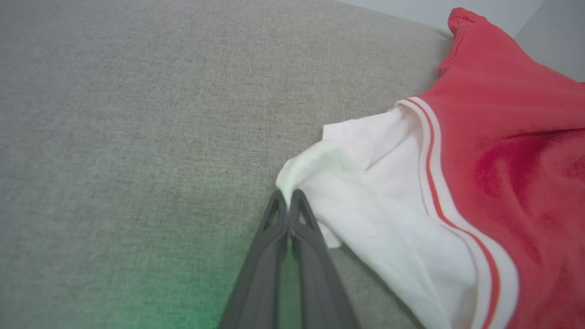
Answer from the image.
Query: Report the depth difference of the spot at (266, 13) with respect to the spot at (107, 36). In mm, please. Tell me briefly.
Result: The spot at (266, 13) sits 55 millimeters further back.
Query: What's the camera depth reading for the spot at (434, 36) in mm? Tell me briefly.
Result: Looks like 243 millimeters.
Query: From the camera's point of view, is the spot at (372, 144) more than 73 millimeters away?
Result: Yes
Query: What's the depth of the spot at (45, 193) in this frame in mm? Tell me briefly.
Result: I'd say 95 millimeters.
Query: What's the camera depth reading for the spot at (442, 317) in mm? Tell me briefly.
Result: 87 millimeters or so.
Query: Tell me the distance between the camera and the spot at (137, 262). In mm, please. Tell me briefly.
Result: 89 millimeters or so.
